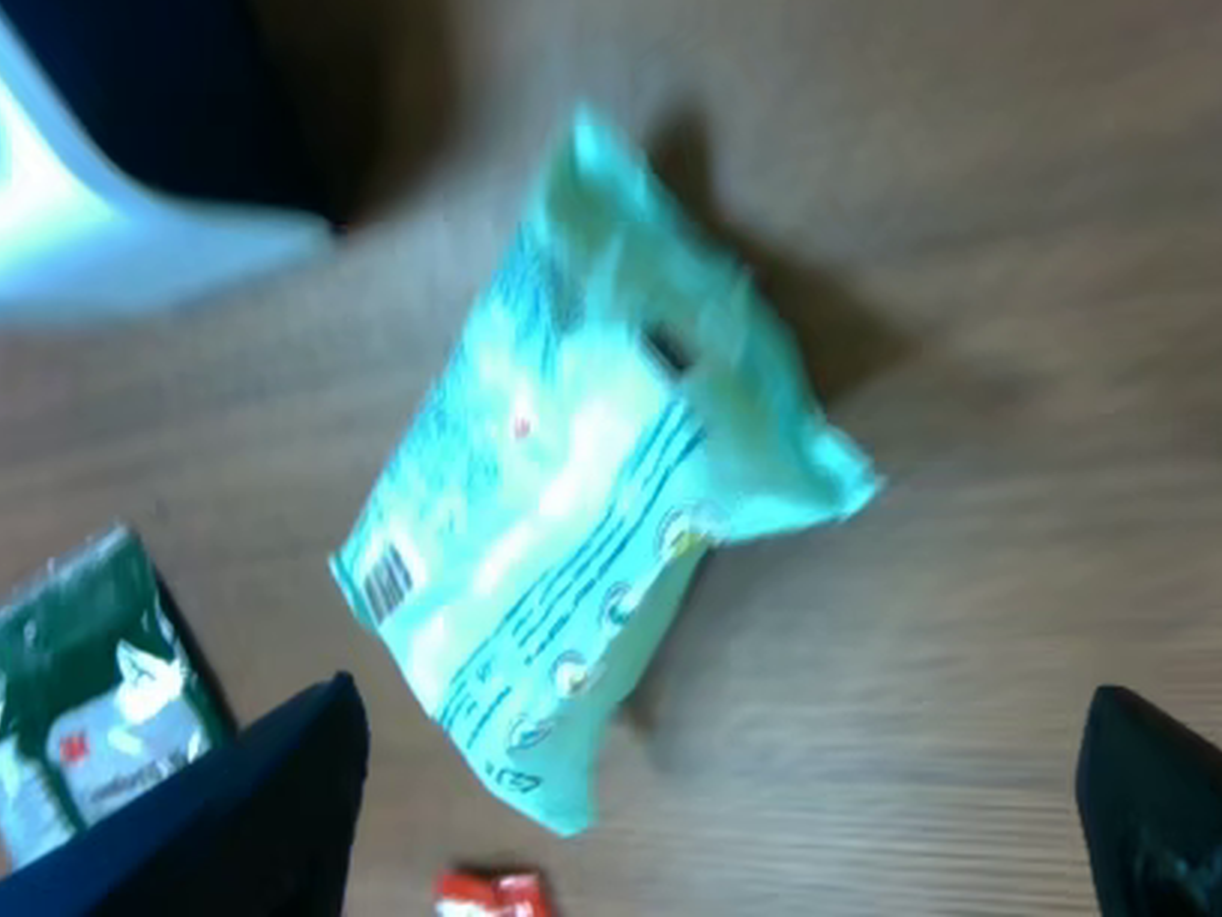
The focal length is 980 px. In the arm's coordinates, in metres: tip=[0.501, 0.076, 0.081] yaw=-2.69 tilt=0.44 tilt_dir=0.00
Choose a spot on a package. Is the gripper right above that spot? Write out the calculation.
Package: pixel (621, 442)
Going straight down, the gripper lands at: (915, 460)
Offset right in the picture ≈ -0.041 m
Offset up in the picture ≈ 0.008 m
Picture right, in the arm's axes = (cos(yaw), sin(yaw)) = (cos(-2.69), sin(-2.69)) = (-0.900, -0.436)
Picture up, in the arm's axes = (-sin(yaw), cos(yaw)) = (0.436, -0.900)
Move = offset right * picture right + offset up * picture up = -0.041 * (-0.900, -0.436) + 0.008 * (0.436, -0.900) = (0.040, 0.011) m
Target = tip + move = (0.501, 0.076) + (0.040, 0.011) = (0.541, 0.087) m
Length of the move = sqrt(0.040^2 + 0.011^2) = 0.041 m
Lined up (within 0.02 m)? 0.041 >= 0.02, so no
